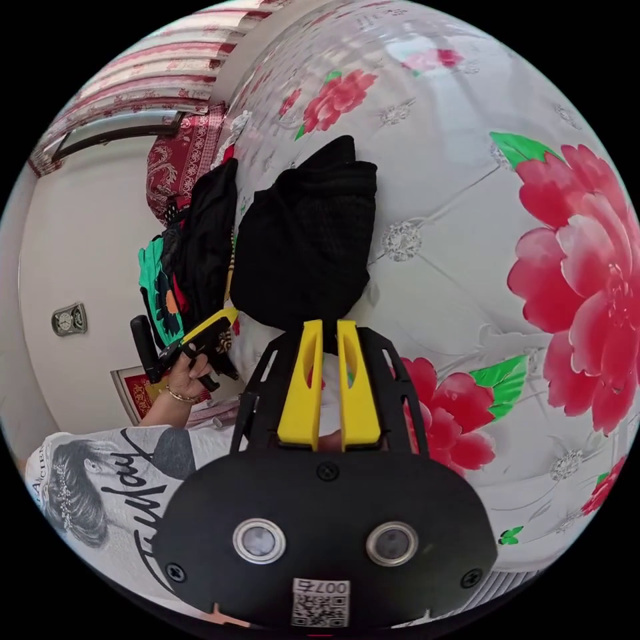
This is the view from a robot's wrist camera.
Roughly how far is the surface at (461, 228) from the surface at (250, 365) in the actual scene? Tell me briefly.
Roughly 56.3 centimetres in a straight line.
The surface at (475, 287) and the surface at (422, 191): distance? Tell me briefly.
Straight line: 10.3 centimetres.
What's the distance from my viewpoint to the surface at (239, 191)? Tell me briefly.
Around 52.8 centimetres.
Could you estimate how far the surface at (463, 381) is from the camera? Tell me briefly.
It's 13.2 centimetres away.
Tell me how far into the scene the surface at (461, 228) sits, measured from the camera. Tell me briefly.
The depth is 11.8 centimetres.
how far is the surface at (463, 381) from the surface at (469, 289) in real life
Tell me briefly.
Best guess: 7.9 centimetres.
